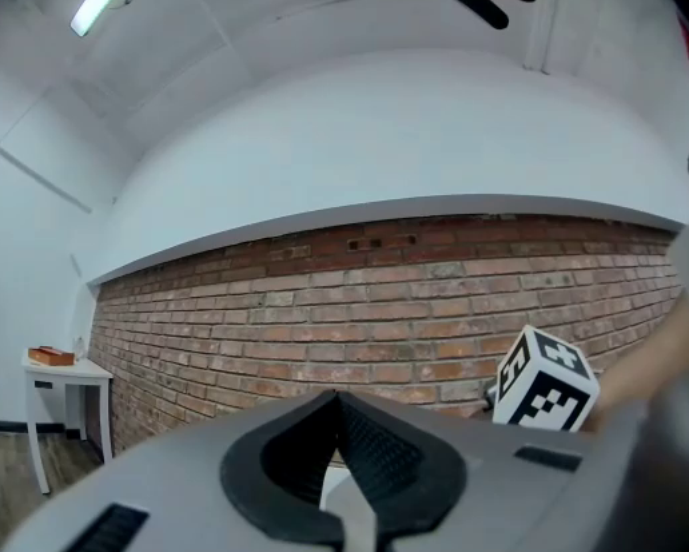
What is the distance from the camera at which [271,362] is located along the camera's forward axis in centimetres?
59.1

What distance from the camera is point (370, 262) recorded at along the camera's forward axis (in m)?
0.649

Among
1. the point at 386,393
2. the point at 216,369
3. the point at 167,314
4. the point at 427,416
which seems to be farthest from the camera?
the point at 167,314

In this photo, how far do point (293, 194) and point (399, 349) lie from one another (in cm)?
58.8

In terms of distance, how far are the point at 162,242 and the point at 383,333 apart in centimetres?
105.4

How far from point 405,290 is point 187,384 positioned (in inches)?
36.00

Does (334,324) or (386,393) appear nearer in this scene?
(386,393)

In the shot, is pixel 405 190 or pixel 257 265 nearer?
pixel 405 190

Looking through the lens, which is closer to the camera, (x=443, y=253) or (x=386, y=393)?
(x=386, y=393)

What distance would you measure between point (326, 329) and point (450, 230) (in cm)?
51.8

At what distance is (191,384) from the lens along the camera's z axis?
0.619m

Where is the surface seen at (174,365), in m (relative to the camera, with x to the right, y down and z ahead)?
(-0.749, 0.384, 0.666)

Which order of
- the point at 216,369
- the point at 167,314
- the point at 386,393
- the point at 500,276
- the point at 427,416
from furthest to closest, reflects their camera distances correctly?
the point at 167,314
the point at 216,369
the point at 500,276
the point at 386,393
the point at 427,416

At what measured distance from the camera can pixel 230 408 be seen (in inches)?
21.95

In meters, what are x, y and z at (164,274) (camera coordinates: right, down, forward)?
(-0.981, -0.025, 0.877)

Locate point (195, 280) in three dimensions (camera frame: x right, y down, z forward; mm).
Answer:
(-688, 9, 800)

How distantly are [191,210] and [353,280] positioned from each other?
0.803m

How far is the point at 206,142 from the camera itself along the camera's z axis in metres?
1.046

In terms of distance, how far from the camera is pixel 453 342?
50.9 cm

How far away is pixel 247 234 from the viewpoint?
2.286ft

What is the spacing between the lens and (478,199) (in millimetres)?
526

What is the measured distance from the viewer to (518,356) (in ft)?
0.476

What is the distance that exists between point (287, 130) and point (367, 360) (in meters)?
1.020
